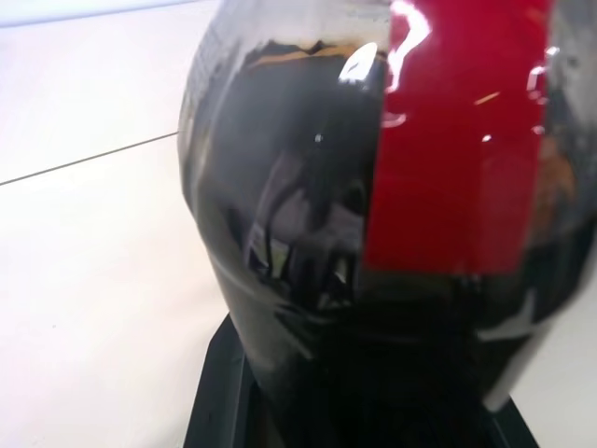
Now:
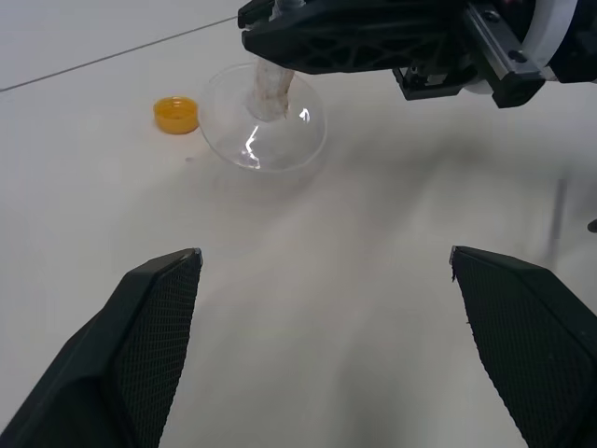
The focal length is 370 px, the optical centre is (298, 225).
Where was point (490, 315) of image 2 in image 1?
on the gripper
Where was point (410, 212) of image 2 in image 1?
out of view
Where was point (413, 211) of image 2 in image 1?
out of view
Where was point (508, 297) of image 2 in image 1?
on the gripper
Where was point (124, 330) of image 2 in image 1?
on the gripper
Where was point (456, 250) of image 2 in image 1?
on the gripper
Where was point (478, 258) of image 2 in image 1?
on the gripper
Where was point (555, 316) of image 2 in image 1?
on the gripper
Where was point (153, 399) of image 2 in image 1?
on the gripper
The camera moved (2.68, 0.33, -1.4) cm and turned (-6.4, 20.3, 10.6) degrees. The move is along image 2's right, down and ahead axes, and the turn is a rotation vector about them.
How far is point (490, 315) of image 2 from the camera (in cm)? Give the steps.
Same point in image 1: it moves with the camera, so can't triangulate
Estimated depth ~ 8.2 cm
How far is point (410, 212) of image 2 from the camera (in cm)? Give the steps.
Same point in image 1: out of view, so can't triangulate
Estimated depth ~ 25.5 cm
